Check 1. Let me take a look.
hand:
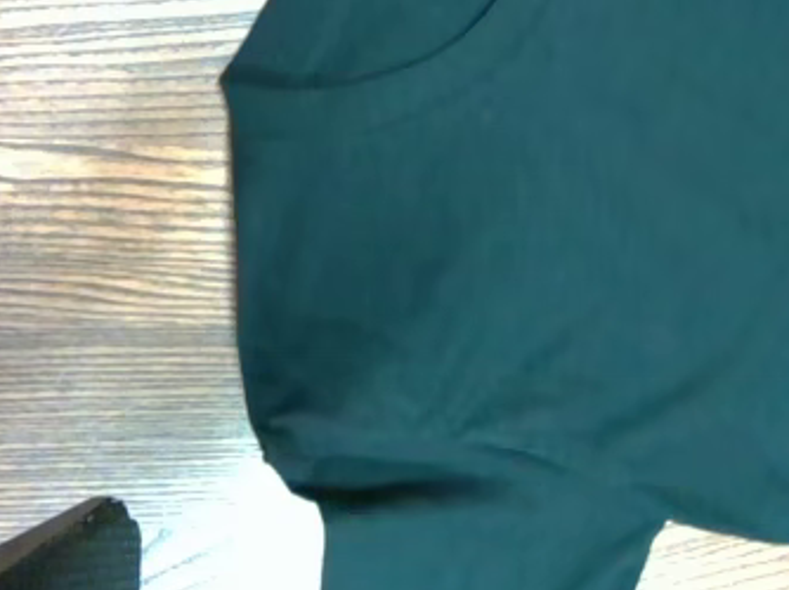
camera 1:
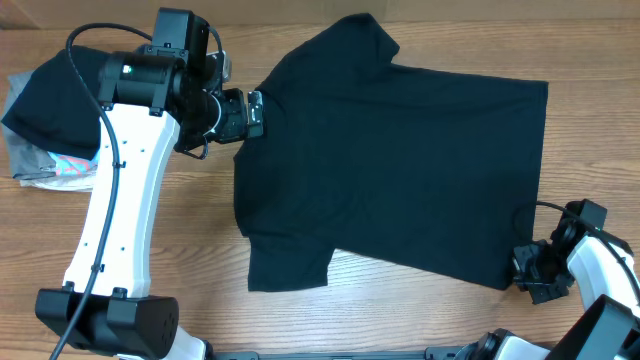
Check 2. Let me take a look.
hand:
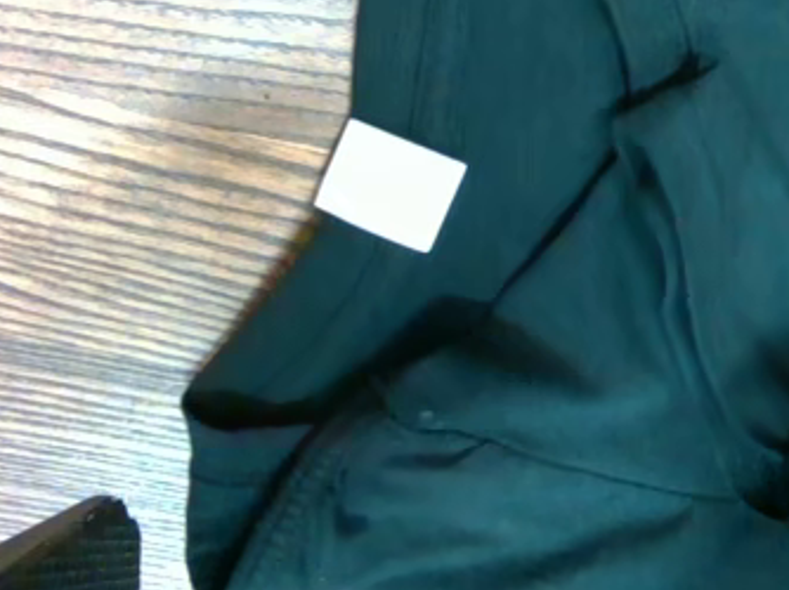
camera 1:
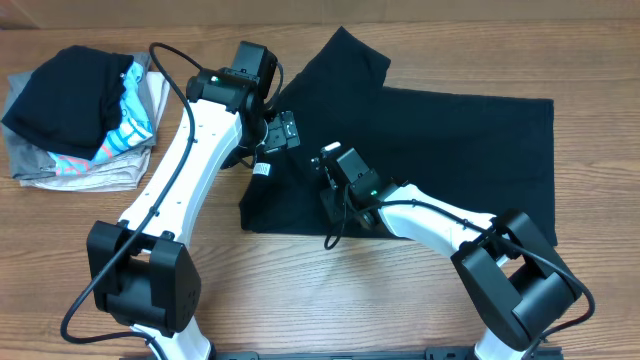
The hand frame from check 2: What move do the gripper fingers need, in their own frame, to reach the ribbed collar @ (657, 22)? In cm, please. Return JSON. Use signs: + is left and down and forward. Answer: {"left_cm": -4.2, "down_cm": -4.0, "forward_cm": 15.1}
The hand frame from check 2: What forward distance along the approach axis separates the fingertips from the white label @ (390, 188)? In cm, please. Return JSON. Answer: {"answer_cm": 13.4}
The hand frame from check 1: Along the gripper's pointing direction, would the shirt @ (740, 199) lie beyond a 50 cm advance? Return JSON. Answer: {"answer": false}
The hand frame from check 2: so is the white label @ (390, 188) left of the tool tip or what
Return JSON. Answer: {"answer": true}
